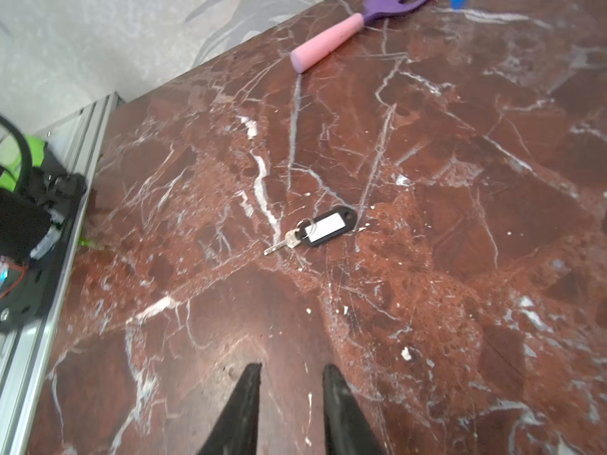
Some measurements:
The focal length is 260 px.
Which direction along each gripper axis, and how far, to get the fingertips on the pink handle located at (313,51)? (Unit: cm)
Right 3.6 cm; up 12.9 cm; forward 31.4 cm.
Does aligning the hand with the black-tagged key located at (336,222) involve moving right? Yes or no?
Yes.
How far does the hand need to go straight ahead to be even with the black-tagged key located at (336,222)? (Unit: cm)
12.5 cm.
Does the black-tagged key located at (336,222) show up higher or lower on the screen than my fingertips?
Higher.
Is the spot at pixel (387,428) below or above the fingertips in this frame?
Below.
